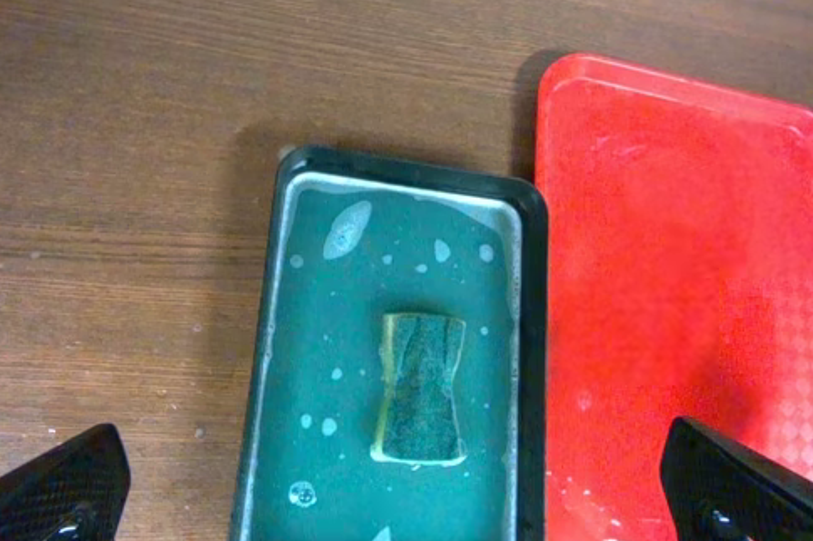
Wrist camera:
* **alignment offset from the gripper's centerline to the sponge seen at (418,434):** right 1.2 centimetres / down 18.3 centimetres
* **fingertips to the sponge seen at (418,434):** 26.7 centimetres
